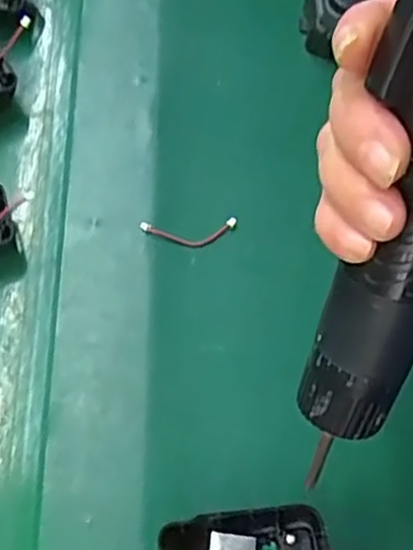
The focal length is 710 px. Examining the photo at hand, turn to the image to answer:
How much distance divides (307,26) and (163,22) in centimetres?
9.0

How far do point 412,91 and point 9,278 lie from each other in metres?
0.263

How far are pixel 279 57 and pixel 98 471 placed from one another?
27.2 cm

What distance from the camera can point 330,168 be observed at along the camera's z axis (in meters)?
0.217

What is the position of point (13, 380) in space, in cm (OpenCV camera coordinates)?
(-9.9, 5.5, 36.3)

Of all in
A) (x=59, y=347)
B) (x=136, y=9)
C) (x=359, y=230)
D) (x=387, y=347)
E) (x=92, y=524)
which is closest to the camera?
(x=359, y=230)

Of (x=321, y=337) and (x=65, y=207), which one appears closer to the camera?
(x=321, y=337)

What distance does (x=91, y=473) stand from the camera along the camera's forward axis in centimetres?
34.0

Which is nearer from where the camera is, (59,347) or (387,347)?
(387,347)

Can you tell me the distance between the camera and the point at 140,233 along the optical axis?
0.389m

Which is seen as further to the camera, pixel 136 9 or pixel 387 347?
pixel 136 9

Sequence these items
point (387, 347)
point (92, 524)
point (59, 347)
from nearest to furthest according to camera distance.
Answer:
point (387, 347)
point (92, 524)
point (59, 347)

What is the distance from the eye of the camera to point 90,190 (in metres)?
0.397

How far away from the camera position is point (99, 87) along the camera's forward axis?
0.435 m

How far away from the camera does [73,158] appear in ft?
1.356

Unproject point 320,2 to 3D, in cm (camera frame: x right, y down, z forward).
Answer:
(6.7, -16.1, 43.4)

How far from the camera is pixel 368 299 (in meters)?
0.228

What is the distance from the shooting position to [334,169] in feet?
0.706

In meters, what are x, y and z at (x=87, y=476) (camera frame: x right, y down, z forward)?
(-0.058, 0.097, 0.340)

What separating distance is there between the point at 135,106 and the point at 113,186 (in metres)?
0.055

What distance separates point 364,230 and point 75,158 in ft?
0.795

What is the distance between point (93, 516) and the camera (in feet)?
1.089

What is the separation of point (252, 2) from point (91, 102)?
0.413 feet
